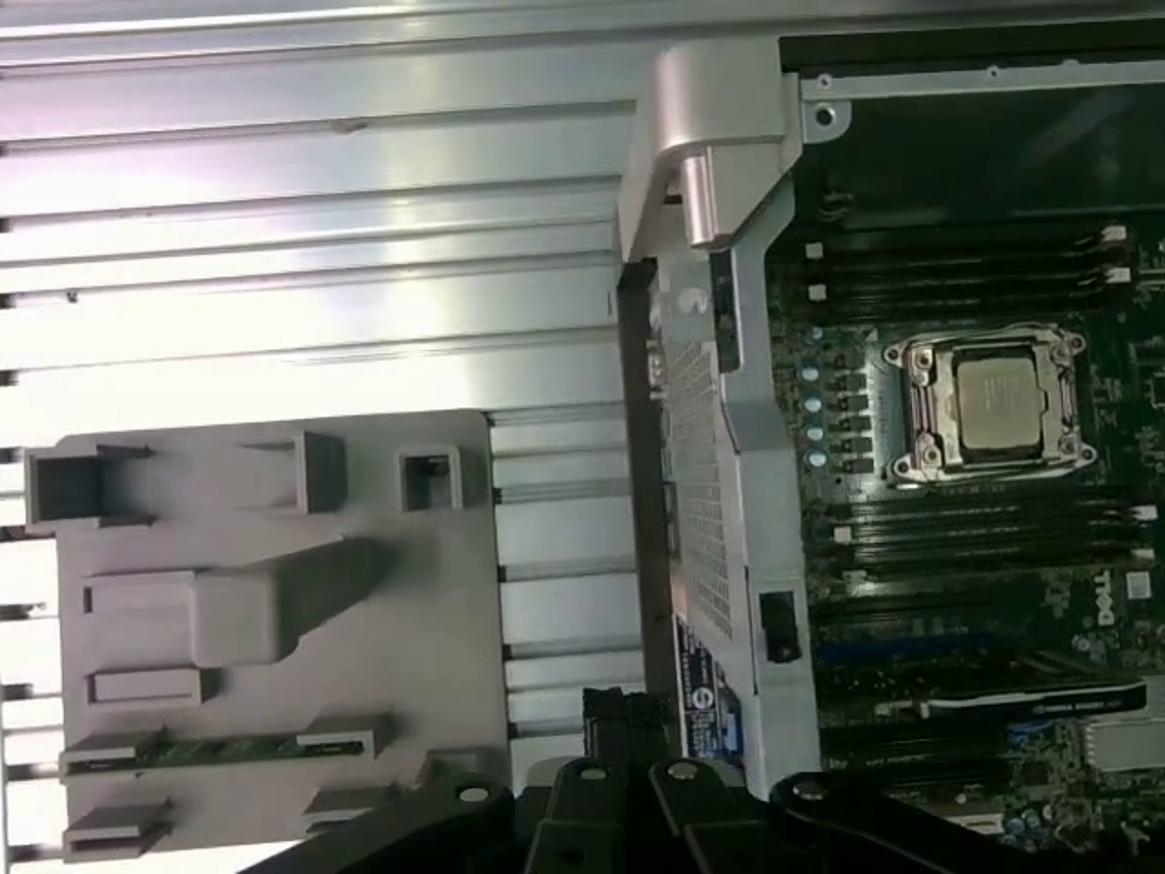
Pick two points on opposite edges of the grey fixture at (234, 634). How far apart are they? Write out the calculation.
True span ≈ 21.8 cm
Edge pixels: (61, 650), (501, 611)
Apparent span = √((501 − 61)² + (650 − 611)²) = 442 px
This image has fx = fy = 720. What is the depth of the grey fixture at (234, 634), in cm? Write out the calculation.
Distance from the camera = focal length × true span ÷ apparent span = 720 × 21.8 ÷ 442 = 35.5 cm
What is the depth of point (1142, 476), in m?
0.357
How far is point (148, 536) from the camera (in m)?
0.355
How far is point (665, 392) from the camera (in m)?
0.326
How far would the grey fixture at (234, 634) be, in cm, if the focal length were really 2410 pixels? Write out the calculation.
Distance from the camera = focal length × true span ÷ apparent span = 2410 × 21.8 ÷ 442 = 118.9 cm
